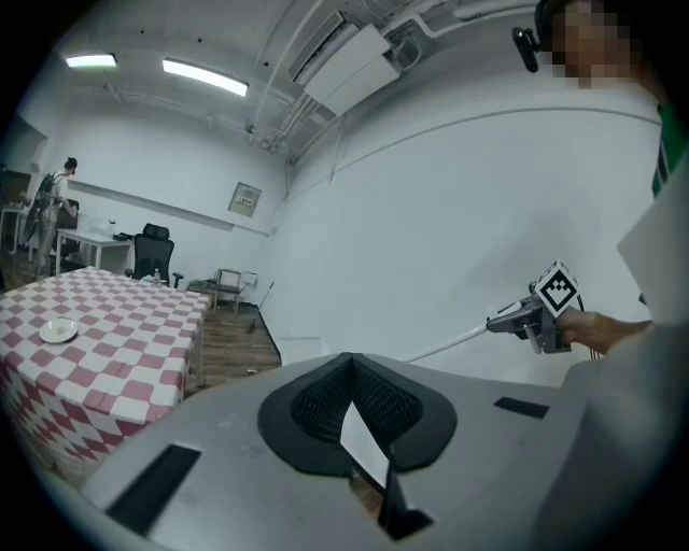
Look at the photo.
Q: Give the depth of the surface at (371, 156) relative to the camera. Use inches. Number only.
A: 44.7
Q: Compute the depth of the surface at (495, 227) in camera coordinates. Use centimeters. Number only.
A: 47.8
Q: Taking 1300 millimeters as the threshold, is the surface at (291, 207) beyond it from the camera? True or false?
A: True.
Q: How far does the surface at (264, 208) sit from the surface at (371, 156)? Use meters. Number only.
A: 2.385
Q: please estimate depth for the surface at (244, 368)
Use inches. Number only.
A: 50.6
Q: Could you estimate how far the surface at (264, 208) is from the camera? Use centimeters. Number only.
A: 272.4
